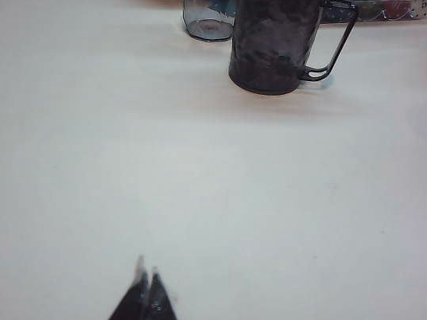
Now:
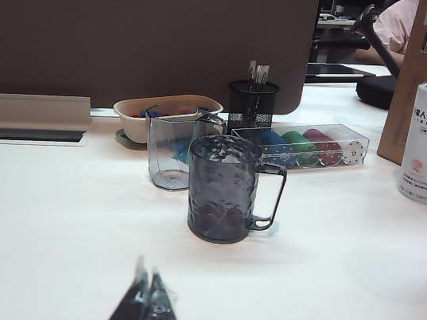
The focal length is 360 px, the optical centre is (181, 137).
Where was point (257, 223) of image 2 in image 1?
[310, 74]
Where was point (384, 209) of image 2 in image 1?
out of view
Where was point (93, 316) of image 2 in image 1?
[131, 157]
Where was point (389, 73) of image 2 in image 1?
out of view
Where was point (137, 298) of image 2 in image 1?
on the gripper
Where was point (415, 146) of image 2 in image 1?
out of view
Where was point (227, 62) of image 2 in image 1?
out of view
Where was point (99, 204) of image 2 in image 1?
[128, 52]
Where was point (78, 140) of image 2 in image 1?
out of view
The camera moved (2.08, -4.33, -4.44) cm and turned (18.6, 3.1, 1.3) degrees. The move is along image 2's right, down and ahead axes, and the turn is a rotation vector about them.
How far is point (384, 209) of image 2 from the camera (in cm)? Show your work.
In image 1: out of view, so can't triangulate
Depth ≈ 46.6 cm
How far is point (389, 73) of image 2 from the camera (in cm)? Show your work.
In image 1: out of view, so can't triangulate
Depth ≈ 121.2 cm
